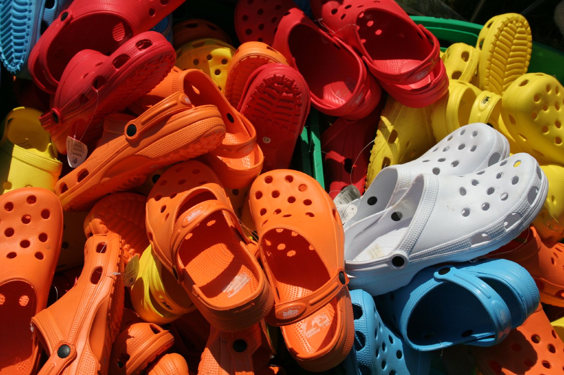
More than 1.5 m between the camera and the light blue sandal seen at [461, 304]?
No
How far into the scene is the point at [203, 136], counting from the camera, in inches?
Approx. 35.0 in
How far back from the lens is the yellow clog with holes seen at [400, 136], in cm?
Approx. 109.3 cm
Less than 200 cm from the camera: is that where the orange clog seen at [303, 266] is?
Yes
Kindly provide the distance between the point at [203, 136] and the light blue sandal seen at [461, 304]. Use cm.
Approx. 37.2 cm
